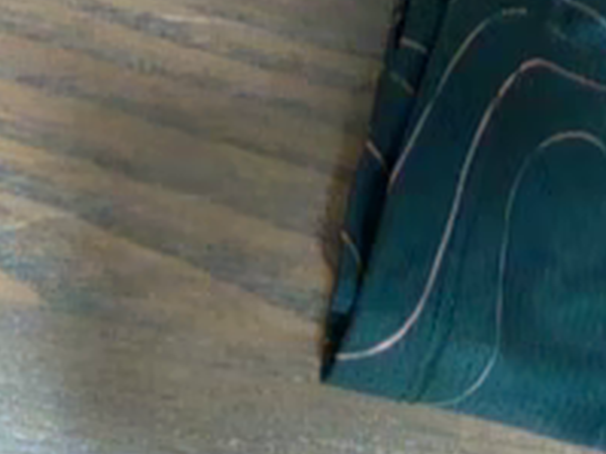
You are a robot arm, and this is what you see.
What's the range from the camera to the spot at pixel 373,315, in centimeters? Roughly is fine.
20 cm
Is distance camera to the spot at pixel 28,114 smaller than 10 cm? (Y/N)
N
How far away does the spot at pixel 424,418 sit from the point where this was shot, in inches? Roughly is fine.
9 in
